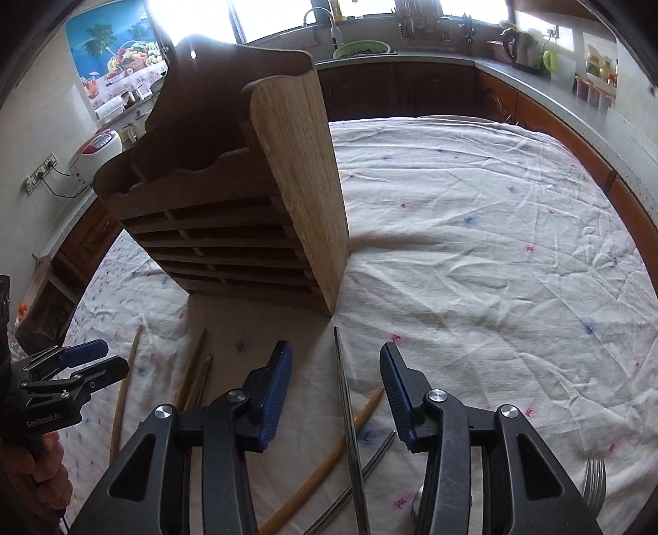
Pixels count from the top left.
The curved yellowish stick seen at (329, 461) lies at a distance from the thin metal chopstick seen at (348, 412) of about 3.0 cm.
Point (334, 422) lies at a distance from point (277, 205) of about 11.3 cm.
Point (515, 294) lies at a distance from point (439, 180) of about 13.9 cm.
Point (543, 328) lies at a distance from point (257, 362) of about 19.1 cm.
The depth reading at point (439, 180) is 22.3 cm.
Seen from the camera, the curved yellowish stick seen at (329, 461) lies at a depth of 11.0 cm.
